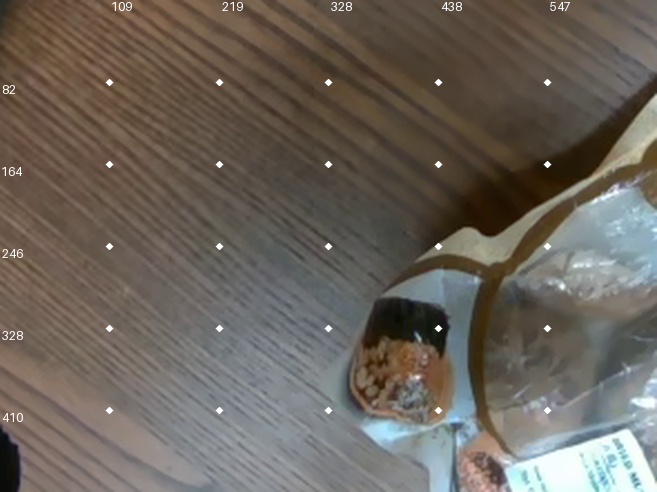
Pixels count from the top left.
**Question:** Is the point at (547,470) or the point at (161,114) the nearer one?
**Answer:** point at (547,470)

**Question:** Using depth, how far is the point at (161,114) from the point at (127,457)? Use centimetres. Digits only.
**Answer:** 13.2

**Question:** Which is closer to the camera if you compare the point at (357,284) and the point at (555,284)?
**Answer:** point at (555,284)

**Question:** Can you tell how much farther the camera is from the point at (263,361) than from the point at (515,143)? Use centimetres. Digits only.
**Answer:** 4.4

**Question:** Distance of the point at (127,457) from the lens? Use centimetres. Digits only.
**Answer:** 28.5

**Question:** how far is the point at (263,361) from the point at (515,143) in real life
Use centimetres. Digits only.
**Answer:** 11.5

